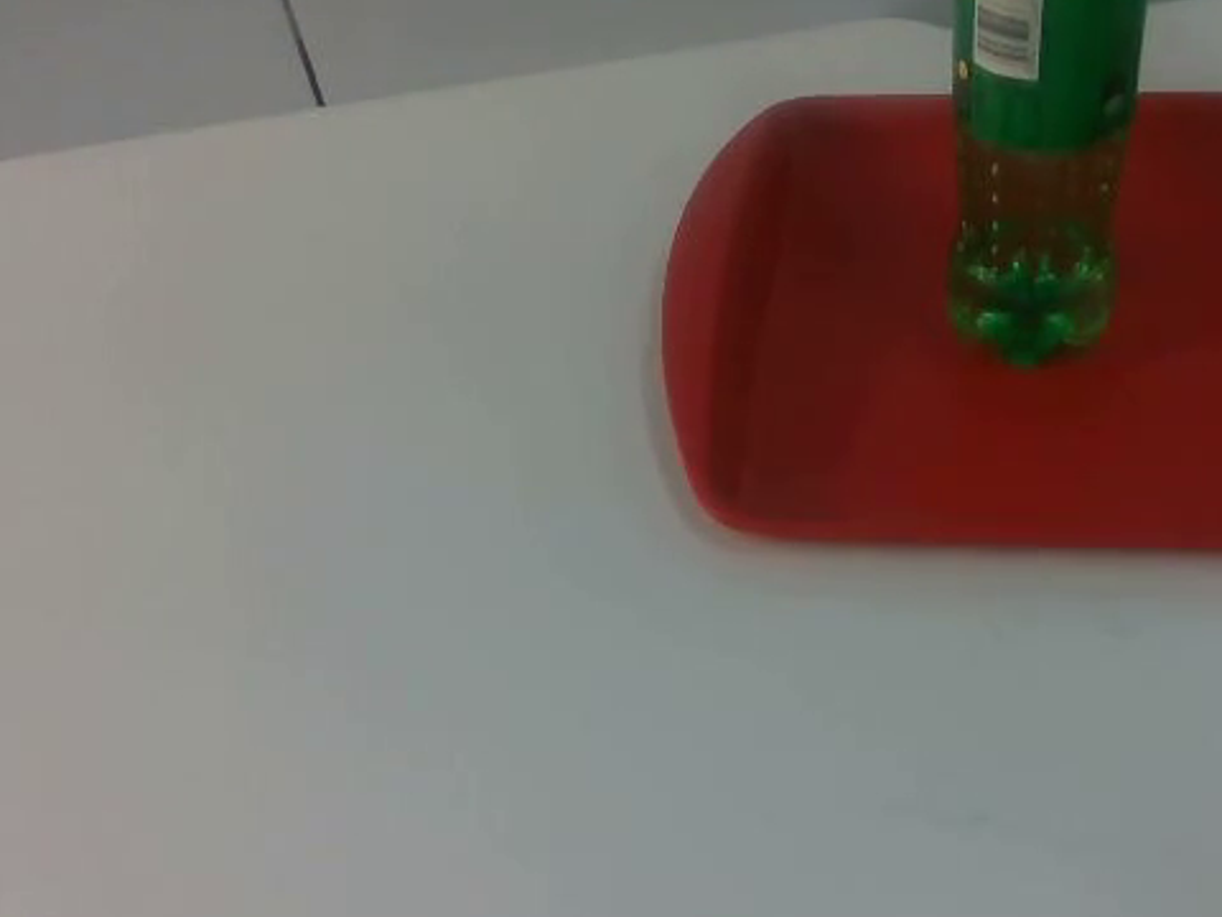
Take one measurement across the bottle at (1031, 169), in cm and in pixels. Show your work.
True size ≈ 5.4 cm
Edges: (957, 168), (1120, 171)
Size in pixels = √((1120 − 957)² + (171 − 168)²) = 163 px
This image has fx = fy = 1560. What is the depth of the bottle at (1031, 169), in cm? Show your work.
Depth = focal length × true size ÷ size in pixels = 1560 × 5.4 ÷ 163 = 51.7 cm
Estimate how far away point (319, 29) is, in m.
0.694
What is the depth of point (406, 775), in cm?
47.7
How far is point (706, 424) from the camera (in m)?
0.542
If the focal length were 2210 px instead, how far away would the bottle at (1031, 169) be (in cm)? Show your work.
Depth = focal length × true size ÷ size in pixels = 2210 × 5.4 ÷ 163 = 73.2 cm
